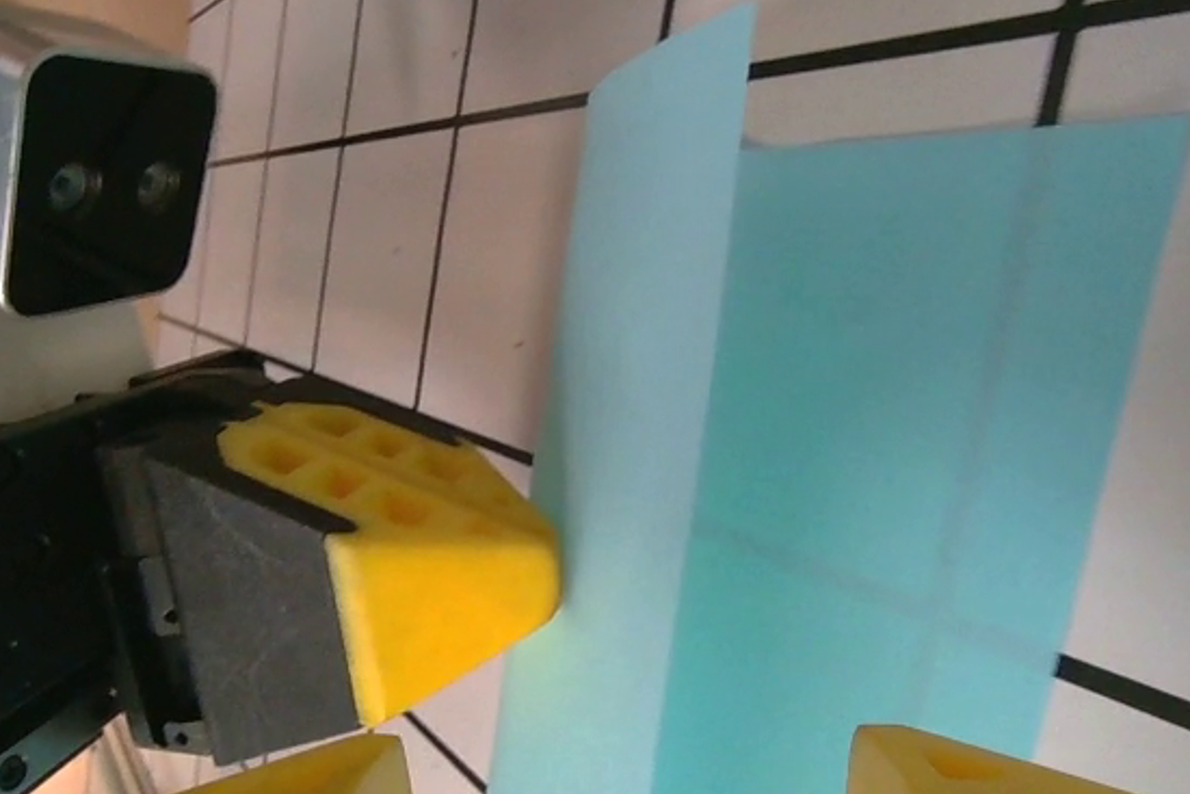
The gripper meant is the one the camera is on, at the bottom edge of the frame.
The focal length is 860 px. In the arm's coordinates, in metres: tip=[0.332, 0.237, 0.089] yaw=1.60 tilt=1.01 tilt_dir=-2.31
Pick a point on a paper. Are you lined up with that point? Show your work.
Paper: at (888, 429)
Going straight down, the gripper lands at: (971, 707)
Gap right in the image ≈ -0.011 m
Gap up in the image ≈ 0.049 m
Image right, in the arm's axes = (cos(yaw), sin(yaw)) = (cos(1.60), sin(1.60)) = (-0.029, 1.000)
Image up, in the arm's axes = (-sin(yaw), cos(yaw)) = (-1.000, -0.029)
Move = gap right × image right + gap up × image up = -0.011 × (-0.029, 1.000) + 0.049 × (-1.000, -0.029) = (-0.049, -0.012) m
New position = tip + move = (0.332, 0.237) + (-0.049, -0.012) = (0.283, 0.225) m
Length of the move = √((-0.049)² + (-0.012)²) = 0.050 m
Lined up (within 0.02 m)? 0.050 ≥ 0.02, so no
